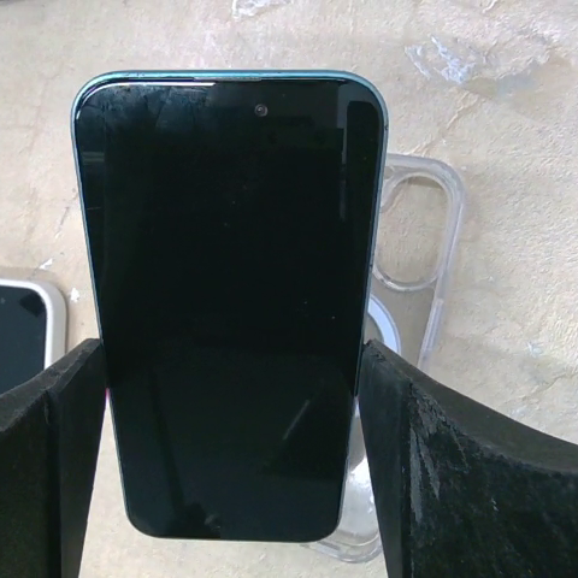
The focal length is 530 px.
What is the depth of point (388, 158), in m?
0.195
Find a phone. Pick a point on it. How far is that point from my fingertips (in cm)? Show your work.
Where the fingertips would meet: pixel (234, 351), depth ≈ 15.0 cm
Phone: pixel (228, 157), depth ≈ 12.2 cm
Ahead = object depth − fingertip depth = 12.2 − 15.0 = -2.8 cm
Right of the fingertips ≈ -0.1 cm
Down from the fingertips ≈ -4.8 cm
Distance = √(ahead² + right² + down²) = √((-2.8)² + (-0.1)² + (-4.8)²) = 5.6 cm
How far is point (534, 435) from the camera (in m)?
0.084
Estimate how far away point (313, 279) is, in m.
0.132
